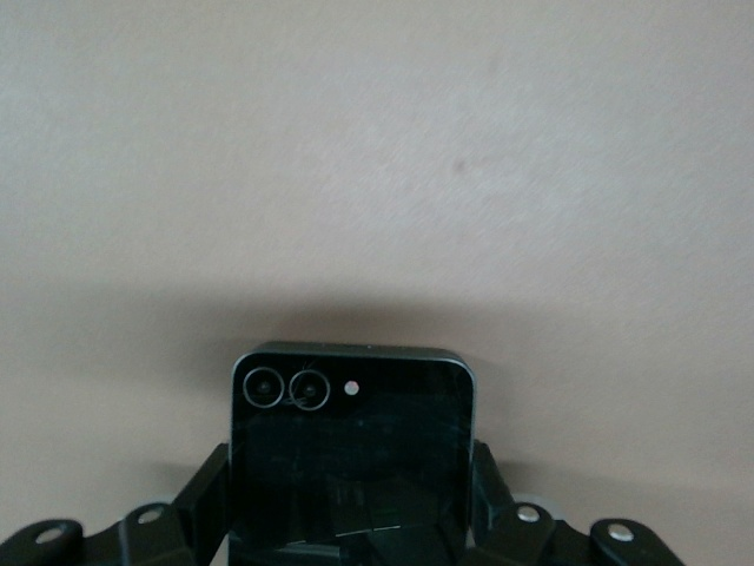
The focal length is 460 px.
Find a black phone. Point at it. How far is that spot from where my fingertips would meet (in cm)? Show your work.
Where the fingertips would meet: pixel (352, 460), depth ≈ 16.4 cm
Black phone: pixel (351, 436), depth ≈ 13.1 cm
Ahead = object depth − fingertip depth = 13.1 − 16.4 = -3.3 cm
Right of the fingertips ≈ 0.2 cm
Down from the fingertips ≈ -2.0 cm
Straight-line distance = √(ahead² + right² + down²) = √((-3.3)² + 0.2² + (-2.0)²) = 3.9 cm
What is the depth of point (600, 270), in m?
0.143
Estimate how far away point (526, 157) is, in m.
0.141
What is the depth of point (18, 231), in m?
0.147
